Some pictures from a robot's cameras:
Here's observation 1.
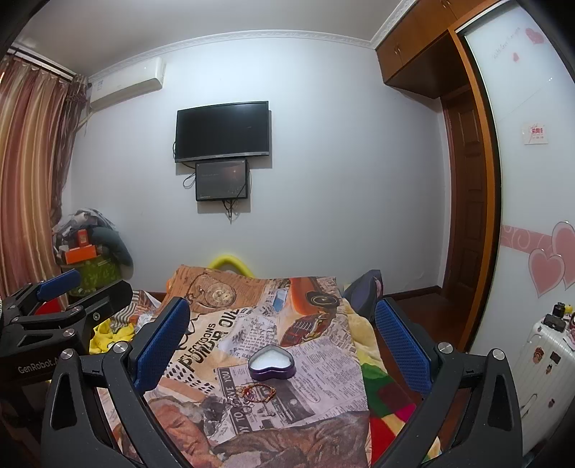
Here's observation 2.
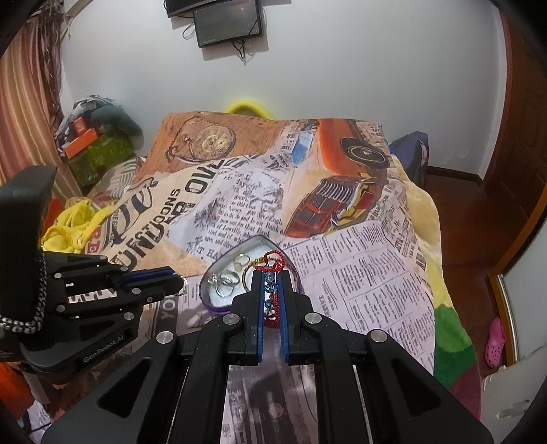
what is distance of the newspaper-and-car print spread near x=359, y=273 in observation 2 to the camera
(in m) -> 0.21
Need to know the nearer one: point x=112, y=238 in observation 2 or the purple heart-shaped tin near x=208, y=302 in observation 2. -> purple heart-shaped tin near x=208, y=302 in observation 2
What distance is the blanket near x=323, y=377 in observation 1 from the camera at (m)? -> 0.39
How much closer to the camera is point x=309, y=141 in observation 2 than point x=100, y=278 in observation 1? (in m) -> 0.71
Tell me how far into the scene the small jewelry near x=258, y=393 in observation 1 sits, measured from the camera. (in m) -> 0.36
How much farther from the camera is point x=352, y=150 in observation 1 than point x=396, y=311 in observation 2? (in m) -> 1.43
